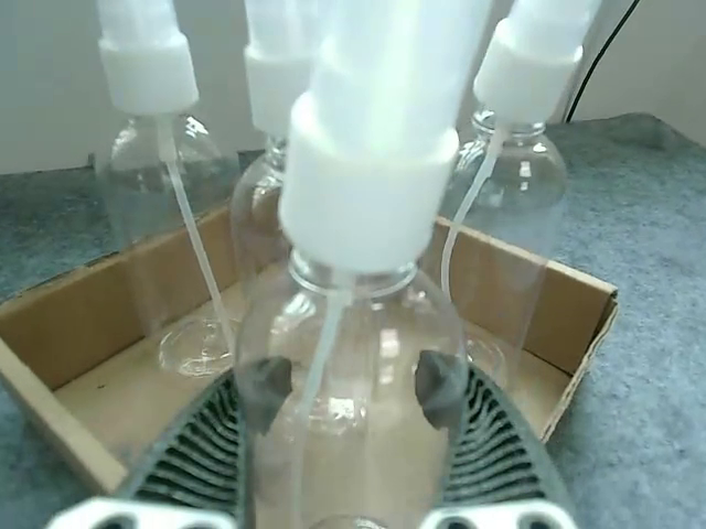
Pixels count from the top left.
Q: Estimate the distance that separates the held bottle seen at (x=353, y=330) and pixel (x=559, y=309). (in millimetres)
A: 128 mm
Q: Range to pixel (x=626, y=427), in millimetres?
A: 177 mm
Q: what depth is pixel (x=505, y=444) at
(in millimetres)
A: 86 mm
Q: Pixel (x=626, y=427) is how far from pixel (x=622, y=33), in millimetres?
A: 365 mm
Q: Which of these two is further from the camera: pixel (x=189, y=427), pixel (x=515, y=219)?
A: pixel (x=515, y=219)
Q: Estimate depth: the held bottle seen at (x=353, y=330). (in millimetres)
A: 85 mm
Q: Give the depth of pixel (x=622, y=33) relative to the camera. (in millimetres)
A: 415 mm
